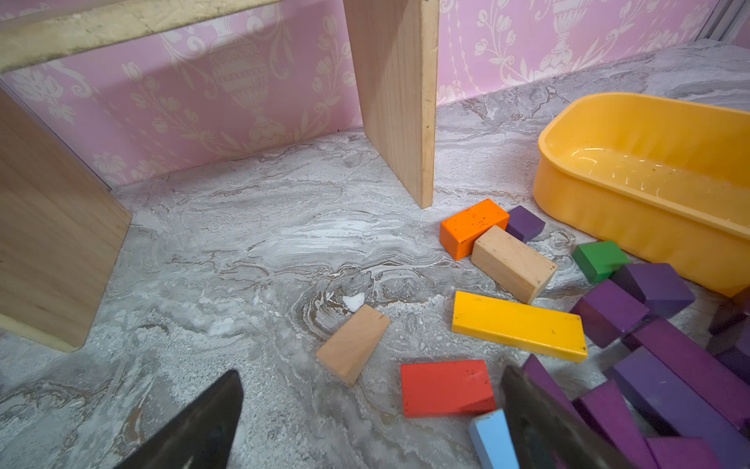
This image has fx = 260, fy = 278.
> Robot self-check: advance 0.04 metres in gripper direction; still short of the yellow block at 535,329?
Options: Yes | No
Yes
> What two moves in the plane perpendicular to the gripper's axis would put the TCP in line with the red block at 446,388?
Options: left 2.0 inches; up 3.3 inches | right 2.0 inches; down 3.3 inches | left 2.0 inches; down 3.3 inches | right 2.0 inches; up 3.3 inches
right 2.0 inches; down 3.3 inches
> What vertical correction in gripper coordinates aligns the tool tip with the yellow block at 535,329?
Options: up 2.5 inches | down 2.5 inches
down 2.5 inches
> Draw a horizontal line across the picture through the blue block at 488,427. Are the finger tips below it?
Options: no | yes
no
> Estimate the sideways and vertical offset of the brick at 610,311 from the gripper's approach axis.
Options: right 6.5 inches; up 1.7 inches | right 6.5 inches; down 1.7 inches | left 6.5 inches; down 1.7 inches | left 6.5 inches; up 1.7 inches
right 6.5 inches; down 1.7 inches
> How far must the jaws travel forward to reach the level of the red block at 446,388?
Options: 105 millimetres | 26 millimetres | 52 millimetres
52 millimetres
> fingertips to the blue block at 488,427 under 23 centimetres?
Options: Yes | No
Yes
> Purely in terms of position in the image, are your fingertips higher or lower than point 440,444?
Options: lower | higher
higher
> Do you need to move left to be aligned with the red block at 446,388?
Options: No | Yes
No
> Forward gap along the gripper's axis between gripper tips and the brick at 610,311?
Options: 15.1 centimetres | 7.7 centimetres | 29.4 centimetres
7.7 centimetres
